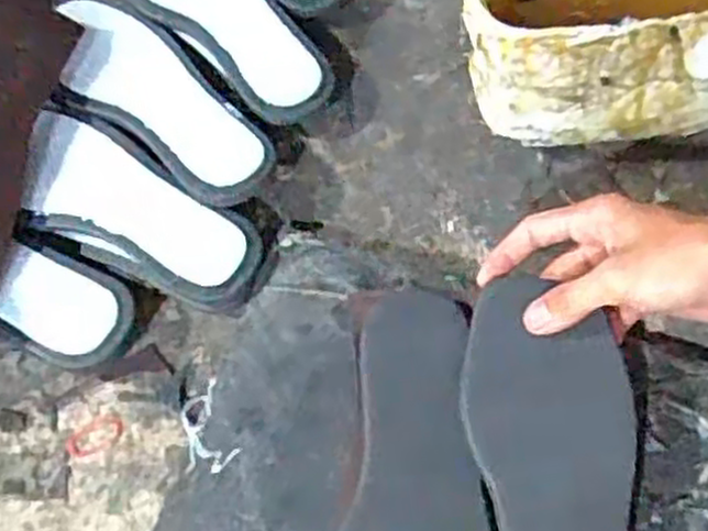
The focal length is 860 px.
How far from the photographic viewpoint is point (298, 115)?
0.60m

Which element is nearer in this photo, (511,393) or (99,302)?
(511,393)

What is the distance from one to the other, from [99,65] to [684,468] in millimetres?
479

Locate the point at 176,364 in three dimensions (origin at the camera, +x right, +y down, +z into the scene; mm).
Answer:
(-115, 64, 561)

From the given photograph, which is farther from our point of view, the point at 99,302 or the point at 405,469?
the point at 99,302

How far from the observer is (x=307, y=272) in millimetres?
561

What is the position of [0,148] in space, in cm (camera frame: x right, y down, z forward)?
(-24.4, -8.1, 59.4)

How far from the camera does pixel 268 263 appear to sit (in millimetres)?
563

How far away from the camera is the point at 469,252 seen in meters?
0.56

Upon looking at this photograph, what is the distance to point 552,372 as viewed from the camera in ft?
1.66

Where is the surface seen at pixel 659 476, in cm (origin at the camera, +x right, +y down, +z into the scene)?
(17.0, 11.8, 48.2)

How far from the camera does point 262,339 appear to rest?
1.788ft

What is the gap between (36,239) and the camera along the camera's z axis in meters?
0.58

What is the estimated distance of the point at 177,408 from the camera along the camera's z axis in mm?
548

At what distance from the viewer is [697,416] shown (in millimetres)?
494

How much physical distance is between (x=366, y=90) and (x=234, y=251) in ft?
0.51

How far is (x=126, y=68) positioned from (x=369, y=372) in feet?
0.98

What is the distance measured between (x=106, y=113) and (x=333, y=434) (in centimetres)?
28.9

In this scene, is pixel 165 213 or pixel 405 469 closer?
pixel 405 469

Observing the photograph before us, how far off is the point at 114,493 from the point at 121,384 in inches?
2.69

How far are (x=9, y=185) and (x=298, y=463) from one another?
278mm
